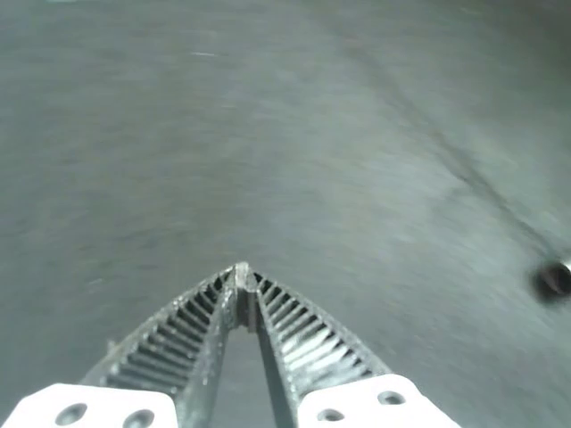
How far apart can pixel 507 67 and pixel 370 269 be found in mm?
149

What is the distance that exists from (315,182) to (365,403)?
0.125 m

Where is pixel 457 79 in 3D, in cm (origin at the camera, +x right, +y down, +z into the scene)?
(9.8, -7.0, 22.1)

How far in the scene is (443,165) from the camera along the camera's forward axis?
0.656ft

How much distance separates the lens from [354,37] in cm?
22.2

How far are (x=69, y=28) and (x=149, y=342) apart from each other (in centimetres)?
17.4

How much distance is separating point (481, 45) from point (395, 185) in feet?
0.361

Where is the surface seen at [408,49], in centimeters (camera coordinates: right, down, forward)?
(7.2, -8.8, 22.4)

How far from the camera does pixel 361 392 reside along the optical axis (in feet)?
0.239

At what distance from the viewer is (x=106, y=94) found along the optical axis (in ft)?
0.611

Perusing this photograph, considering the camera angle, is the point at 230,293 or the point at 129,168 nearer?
the point at 230,293

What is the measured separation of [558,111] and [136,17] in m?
0.228

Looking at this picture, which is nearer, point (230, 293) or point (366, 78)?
point (230, 293)

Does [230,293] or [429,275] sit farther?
[429,275]

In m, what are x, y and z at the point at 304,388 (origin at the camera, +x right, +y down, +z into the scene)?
(0.005, 0.034, 0.078)

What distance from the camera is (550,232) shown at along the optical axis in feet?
0.637

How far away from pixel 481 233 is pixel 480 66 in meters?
0.100

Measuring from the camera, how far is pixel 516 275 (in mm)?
184

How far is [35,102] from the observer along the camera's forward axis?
0.180 metres

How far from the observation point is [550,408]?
0.542 ft

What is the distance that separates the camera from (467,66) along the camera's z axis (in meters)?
0.226
